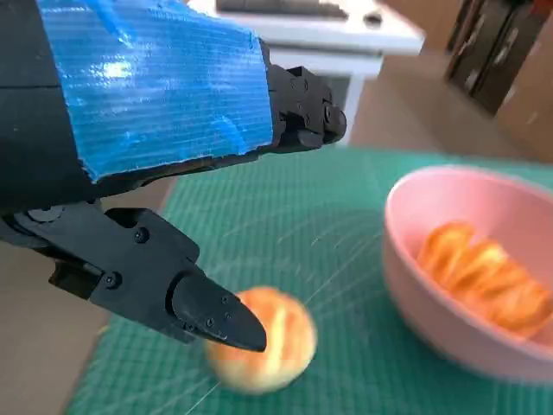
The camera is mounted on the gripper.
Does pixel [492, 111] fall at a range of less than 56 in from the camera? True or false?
False
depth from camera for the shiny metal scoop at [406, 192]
Not in frame
